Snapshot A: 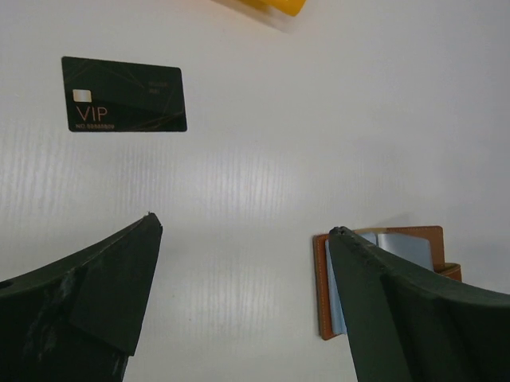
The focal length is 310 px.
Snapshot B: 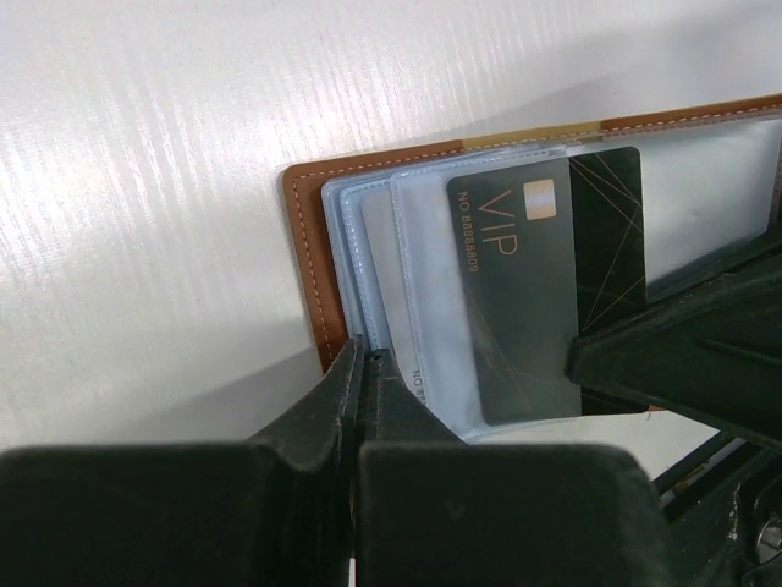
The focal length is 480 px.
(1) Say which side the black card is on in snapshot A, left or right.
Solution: left
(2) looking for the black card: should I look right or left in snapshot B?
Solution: right
